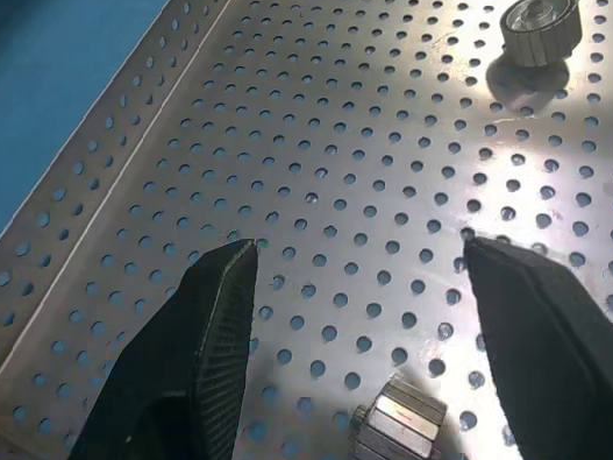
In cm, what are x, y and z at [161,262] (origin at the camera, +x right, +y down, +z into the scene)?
(-7.1, 1.6, 22.5)

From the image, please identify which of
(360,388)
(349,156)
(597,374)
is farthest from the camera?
(349,156)

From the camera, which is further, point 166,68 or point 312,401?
point 166,68

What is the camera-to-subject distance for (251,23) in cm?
29.6

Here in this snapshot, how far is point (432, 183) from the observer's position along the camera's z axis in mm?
216

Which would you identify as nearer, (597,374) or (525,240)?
(597,374)

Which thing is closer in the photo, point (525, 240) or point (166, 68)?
point (525, 240)

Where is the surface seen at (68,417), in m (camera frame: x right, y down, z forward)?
(-0.104, 0.082, 0.199)

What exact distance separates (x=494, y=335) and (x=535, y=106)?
6.99 inches

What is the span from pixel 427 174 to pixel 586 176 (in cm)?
7.1

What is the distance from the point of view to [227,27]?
29.9cm

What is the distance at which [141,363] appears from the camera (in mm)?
66

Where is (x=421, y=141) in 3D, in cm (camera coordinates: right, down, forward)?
(5.9, -4.5, 23.0)

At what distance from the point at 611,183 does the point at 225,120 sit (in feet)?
0.649

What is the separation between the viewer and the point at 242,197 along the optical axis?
0.765 ft

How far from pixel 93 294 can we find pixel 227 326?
174 millimetres

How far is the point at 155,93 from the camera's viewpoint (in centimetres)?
26.5

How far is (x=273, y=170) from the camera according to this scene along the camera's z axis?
0.237 m

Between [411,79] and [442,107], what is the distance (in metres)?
0.027

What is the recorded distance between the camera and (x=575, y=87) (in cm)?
22.6

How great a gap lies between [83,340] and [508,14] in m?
0.269

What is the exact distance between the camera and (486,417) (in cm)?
16.8

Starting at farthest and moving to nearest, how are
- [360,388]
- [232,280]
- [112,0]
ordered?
[112,0]
[360,388]
[232,280]
